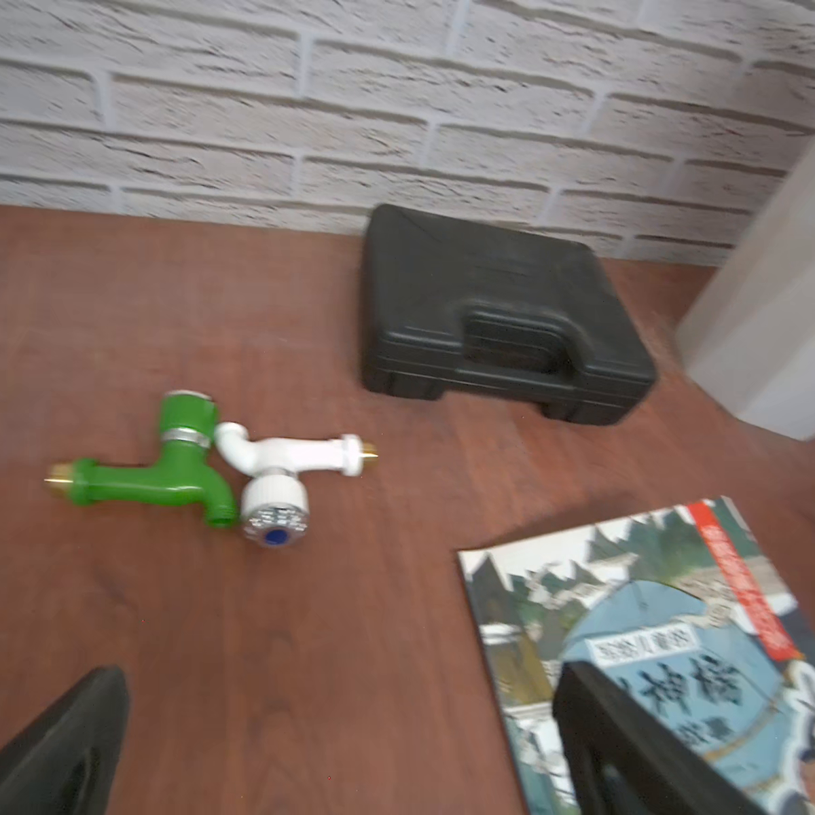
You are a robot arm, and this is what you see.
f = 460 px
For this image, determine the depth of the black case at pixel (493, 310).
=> About 14.6 inches.
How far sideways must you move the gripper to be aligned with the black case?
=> 4.7 inches to the right.
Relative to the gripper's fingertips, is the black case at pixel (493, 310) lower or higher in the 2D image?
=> Higher.
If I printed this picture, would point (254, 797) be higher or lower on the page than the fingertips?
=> Lower.
